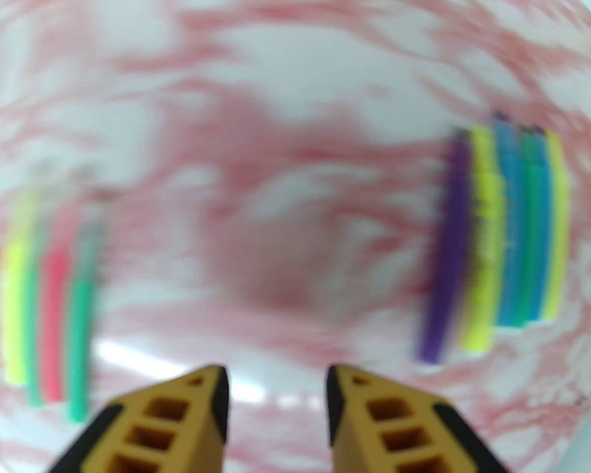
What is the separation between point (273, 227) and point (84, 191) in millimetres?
94

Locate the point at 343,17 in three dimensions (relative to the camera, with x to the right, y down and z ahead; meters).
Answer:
(0.027, -0.112, 0.138)

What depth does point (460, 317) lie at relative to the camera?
6.07 inches

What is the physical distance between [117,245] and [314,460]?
0.519 feet

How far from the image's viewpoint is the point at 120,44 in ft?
0.417

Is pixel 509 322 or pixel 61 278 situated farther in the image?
pixel 509 322

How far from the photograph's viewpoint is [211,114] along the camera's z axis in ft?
0.444

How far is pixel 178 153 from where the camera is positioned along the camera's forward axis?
13.5 centimetres

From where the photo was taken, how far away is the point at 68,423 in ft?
0.453

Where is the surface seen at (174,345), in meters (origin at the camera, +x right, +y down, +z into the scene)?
(-0.057, 0.053, 0.141)

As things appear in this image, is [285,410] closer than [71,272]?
No

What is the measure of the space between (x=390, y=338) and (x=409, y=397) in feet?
0.281

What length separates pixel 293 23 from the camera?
135 millimetres

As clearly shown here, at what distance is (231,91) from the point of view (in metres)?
0.135

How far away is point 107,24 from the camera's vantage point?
4.92 inches

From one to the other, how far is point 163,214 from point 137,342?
65 mm
